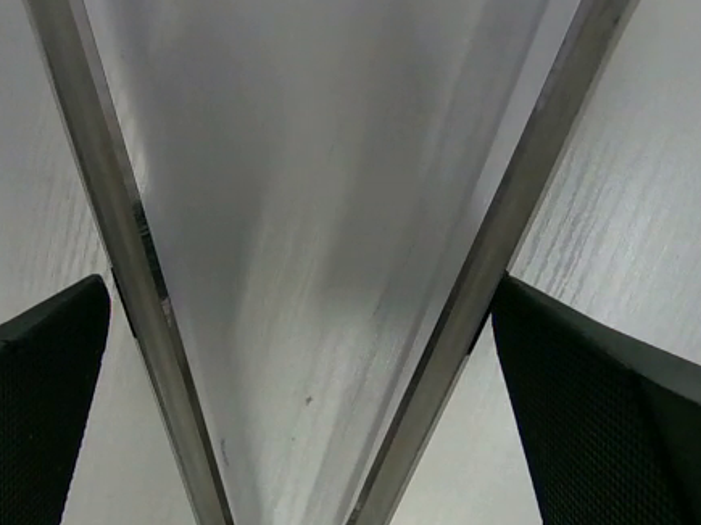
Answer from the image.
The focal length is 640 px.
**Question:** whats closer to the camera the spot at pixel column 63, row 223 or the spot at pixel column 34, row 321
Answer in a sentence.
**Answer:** Of the spot at pixel column 63, row 223 and the spot at pixel column 34, row 321, nearest the camera position is the spot at pixel column 34, row 321.

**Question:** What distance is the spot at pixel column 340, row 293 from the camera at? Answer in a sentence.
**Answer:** In camera coordinates, the spot at pixel column 340, row 293 has a depth of 15.6 cm.

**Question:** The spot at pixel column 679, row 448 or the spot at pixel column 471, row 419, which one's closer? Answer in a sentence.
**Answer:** Depth-wise, of the spot at pixel column 471, row 419 and the spot at pixel column 679, row 448, the nearer is the spot at pixel column 679, row 448.

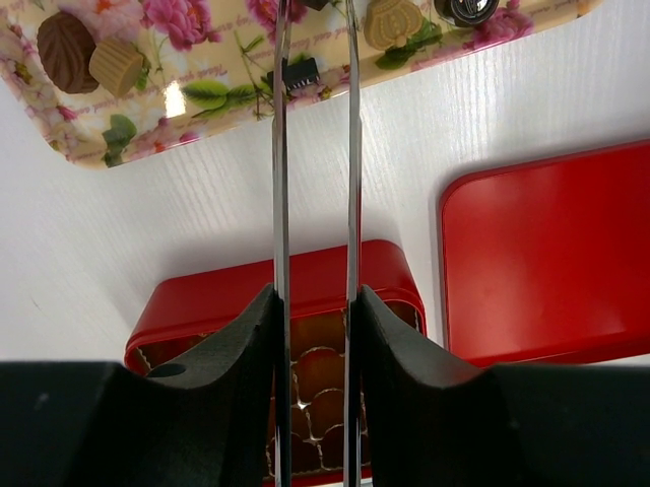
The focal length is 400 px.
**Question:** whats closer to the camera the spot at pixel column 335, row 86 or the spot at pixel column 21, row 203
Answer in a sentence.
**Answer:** Of the spot at pixel column 335, row 86 and the spot at pixel column 21, row 203, nearest the camera position is the spot at pixel column 335, row 86.

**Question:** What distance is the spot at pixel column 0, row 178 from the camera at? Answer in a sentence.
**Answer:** In camera coordinates, the spot at pixel column 0, row 178 has a depth of 23.6 cm.

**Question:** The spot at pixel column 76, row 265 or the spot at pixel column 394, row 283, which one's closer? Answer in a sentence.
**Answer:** Depth-wise, of the spot at pixel column 394, row 283 and the spot at pixel column 76, row 265, the nearer is the spot at pixel column 394, row 283.

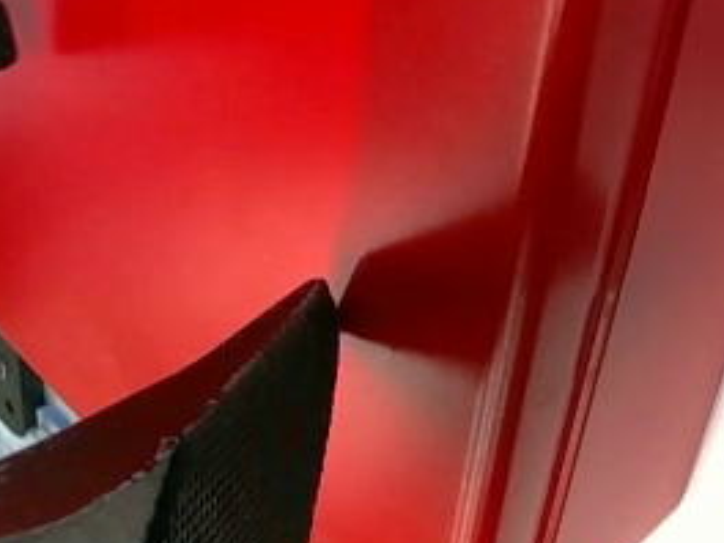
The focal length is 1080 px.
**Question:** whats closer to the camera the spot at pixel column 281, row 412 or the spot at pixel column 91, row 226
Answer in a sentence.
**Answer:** Of the spot at pixel column 281, row 412 and the spot at pixel column 91, row 226, nearest the camera position is the spot at pixel column 281, row 412.

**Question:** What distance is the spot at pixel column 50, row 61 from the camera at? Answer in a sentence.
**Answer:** In camera coordinates, the spot at pixel column 50, row 61 has a depth of 20.3 cm.

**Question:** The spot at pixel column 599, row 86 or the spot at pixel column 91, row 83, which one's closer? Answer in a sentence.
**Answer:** Depth-wise, of the spot at pixel column 91, row 83 and the spot at pixel column 599, row 86, the nearer is the spot at pixel column 599, row 86.

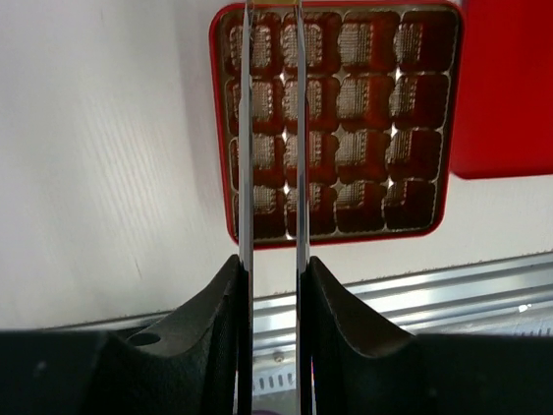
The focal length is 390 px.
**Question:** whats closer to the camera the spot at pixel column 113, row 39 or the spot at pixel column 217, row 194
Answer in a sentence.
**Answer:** Of the spot at pixel column 113, row 39 and the spot at pixel column 217, row 194, nearest the camera position is the spot at pixel column 113, row 39.

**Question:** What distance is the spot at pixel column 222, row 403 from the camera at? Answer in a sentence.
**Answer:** In camera coordinates, the spot at pixel column 222, row 403 has a depth of 6.3 cm.

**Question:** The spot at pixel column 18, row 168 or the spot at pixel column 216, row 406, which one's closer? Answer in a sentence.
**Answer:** Depth-wise, of the spot at pixel column 216, row 406 and the spot at pixel column 18, row 168, the nearer is the spot at pixel column 216, row 406.

